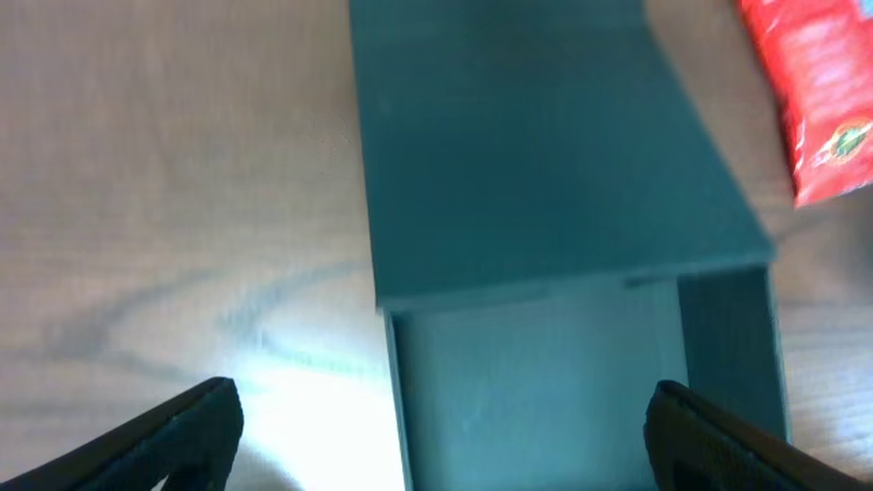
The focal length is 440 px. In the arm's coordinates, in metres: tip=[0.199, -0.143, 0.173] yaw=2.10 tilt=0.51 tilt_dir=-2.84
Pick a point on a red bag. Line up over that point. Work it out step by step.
Red bag: pixel (810, 33)
Going straight down, the gripper lands at: (400, 310)
Offset right in the picture ≈ 0.259 m
Offset up in the picture ≈ 0.182 m
Picture right, in the arm's axes = (cos(yaw), sin(yaw)) = (cos(2.10), sin(2.10)) = (-0.505, 0.863)
Picture up, in the arm's axes = (-sin(yaw), cos(yaw)) = (-0.863, -0.505)
Move = offset right × picture right + offset up × picture up = 0.259 × (-0.505, 0.863) + 0.182 × (-0.863, -0.505) = (-0.288, 0.132) m
Goal = tip + move = (0.199, -0.143) + (-0.288, 0.132) = (-0.089, -0.011) m
Length of the move = √((-0.288)² + 0.132²) = 0.317 m
Lined up to begin with (within 0.02 m)? 0.317 ≥ 0.02, so no
